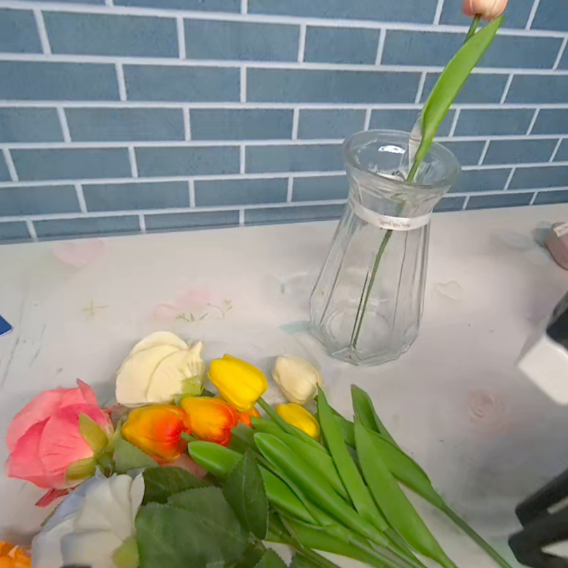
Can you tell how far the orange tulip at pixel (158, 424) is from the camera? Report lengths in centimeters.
The orange tulip at pixel (158, 424) sits about 30.7cm away.
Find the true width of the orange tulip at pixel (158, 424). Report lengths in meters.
Around 0.041m across.
